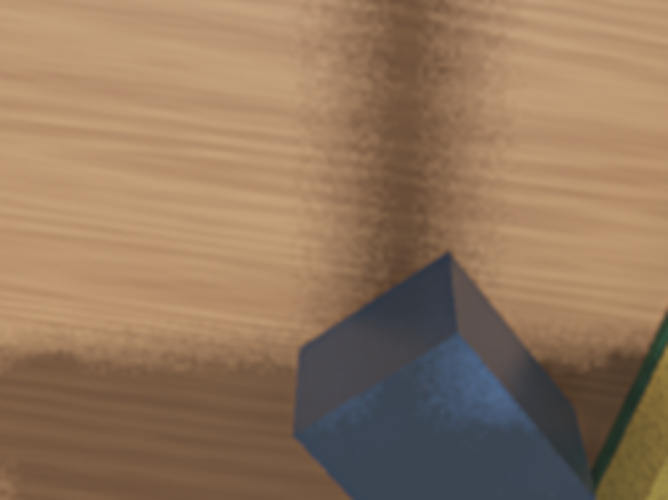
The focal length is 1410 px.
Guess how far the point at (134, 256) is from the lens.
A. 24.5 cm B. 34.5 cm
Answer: A.
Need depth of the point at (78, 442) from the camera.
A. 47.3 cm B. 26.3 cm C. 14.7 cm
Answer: B.
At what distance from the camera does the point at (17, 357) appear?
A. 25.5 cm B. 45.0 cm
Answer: A.
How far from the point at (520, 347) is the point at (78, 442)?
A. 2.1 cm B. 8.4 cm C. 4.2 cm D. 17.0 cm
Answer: B.
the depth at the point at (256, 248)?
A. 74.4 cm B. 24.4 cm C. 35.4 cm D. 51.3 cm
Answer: B.
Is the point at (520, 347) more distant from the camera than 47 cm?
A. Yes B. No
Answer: B.
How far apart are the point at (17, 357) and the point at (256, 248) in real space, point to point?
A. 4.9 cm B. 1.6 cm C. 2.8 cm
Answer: A.
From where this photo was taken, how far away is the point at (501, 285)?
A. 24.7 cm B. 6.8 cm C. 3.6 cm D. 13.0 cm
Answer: A.
